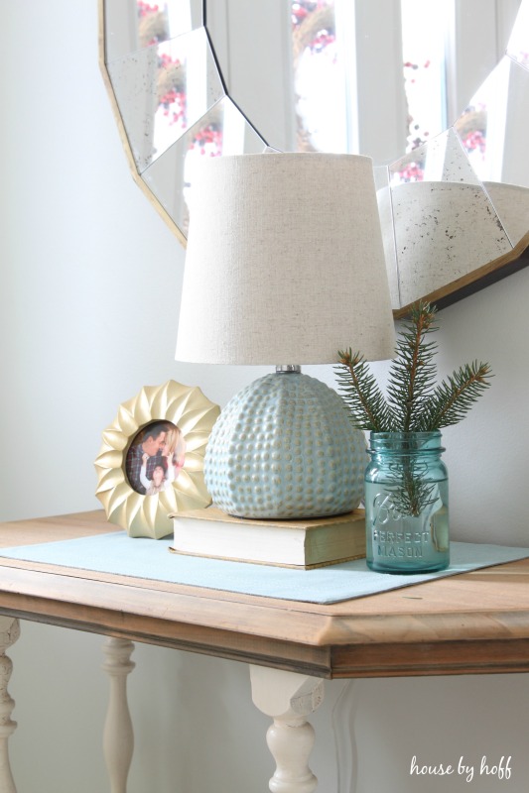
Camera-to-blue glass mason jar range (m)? 1.47
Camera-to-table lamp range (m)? 1.50
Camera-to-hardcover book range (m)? 1.53
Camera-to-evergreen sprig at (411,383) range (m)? 1.49
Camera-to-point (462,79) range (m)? 1.66
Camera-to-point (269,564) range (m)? 1.52
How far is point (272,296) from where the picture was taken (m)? 1.51
